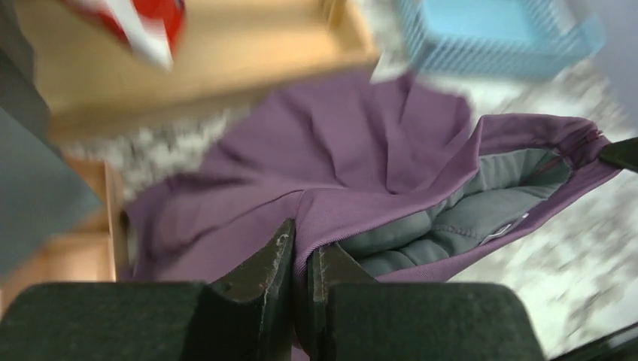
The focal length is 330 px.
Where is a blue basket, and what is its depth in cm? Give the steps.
Location: (521, 49)
Edges: (405, 39), (604, 39)
Size in pixels = 604 - 405 = 199 px
Actual size ≈ 29.7 cm
Distance = focal length × actual size / size in pixels = 330 × 29.7 / 199 = 49.3 cm
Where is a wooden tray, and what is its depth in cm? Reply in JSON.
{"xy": [258, 44], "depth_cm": 46.9}
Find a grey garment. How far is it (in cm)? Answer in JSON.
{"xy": [479, 213], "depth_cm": 24.0}
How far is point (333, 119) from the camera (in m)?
0.430
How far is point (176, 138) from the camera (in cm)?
40.6
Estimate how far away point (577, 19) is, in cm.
52.7
